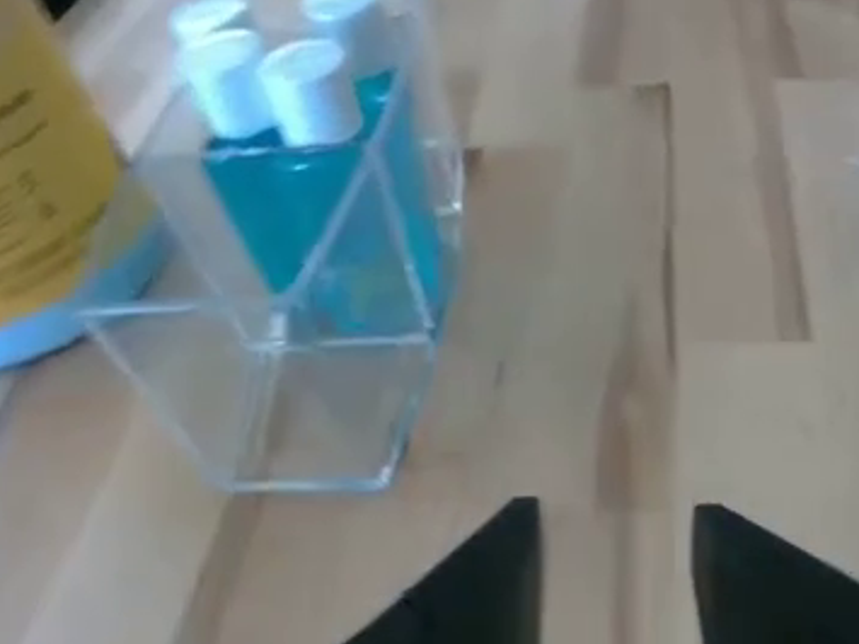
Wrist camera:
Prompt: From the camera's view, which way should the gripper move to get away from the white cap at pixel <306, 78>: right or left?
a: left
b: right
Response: b

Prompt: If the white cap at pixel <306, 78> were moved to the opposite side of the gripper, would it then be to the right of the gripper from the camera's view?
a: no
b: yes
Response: b

